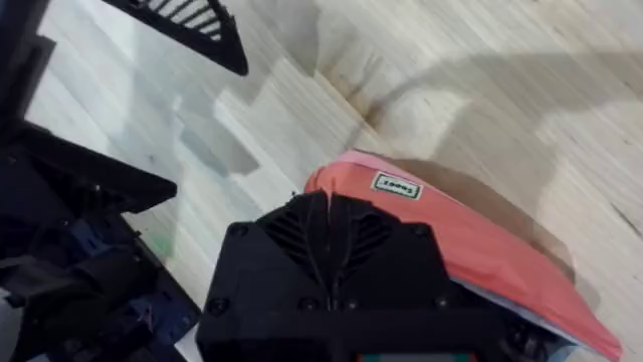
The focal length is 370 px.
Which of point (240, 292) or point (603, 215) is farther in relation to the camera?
point (603, 215)

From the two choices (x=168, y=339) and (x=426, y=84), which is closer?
(x=426, y=84)

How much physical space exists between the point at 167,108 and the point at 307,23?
0.570ft

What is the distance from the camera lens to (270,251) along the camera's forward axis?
0.158 m

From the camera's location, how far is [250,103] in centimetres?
34.8

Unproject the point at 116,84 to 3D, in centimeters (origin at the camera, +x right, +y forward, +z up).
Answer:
(-22.7, 39.7, 9.8)

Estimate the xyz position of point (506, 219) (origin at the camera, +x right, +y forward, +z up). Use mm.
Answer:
(144, 292, -35)

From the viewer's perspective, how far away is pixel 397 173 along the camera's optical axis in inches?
11.31

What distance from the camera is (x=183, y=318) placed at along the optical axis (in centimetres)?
41.8

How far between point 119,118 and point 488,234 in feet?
1.268

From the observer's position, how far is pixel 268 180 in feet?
1.177

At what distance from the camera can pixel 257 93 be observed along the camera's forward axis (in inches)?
13.52

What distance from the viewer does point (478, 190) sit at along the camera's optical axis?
29.6 centimetres

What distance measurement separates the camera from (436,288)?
135 millimetres

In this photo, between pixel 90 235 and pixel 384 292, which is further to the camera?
pixel 90 235

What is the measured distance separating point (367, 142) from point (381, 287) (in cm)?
19.3

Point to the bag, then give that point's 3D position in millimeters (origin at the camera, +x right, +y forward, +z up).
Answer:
(472, 241), at (92, 230, -41)

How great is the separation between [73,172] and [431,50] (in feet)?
0.853
